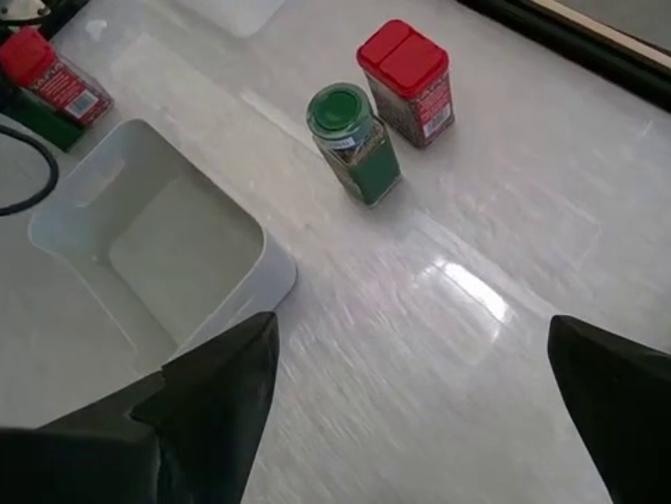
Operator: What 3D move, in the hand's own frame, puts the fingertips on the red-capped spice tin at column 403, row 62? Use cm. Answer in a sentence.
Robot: Measured from the fingertips in the end effector's frame, the red-capped spice tin at column 403, row 62 lies 1.1cm to the right, 7.1cm up and 27.3cm forward.
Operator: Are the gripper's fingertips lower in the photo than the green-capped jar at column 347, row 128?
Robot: Yes.
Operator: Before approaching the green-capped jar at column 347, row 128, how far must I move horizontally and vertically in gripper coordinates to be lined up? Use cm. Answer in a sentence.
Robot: The sideways and vertical offset from the gripper's axis to the green-capped jar at column 347, row 128 is 2.8cm to the left and 2.8cm up.
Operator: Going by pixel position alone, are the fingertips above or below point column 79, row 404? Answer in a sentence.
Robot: The fingertips appear above point column 79, row 404 in the image.
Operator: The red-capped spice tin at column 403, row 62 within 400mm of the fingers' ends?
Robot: Yes
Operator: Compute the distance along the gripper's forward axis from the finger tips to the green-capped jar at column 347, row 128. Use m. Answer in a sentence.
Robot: Ignoring sideways offset, the green-capped jar at column 347, row 128 is ahead of the fingertips along the gripper's axis by 0.216m.
